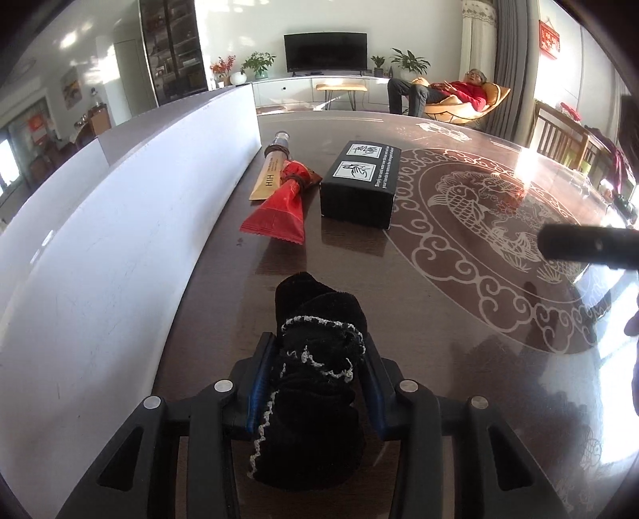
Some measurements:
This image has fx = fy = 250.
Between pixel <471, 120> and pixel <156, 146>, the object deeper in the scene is pixel <471, 120>.
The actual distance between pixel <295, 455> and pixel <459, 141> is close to 48.8cm.
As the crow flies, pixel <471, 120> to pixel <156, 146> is 220.3cm.
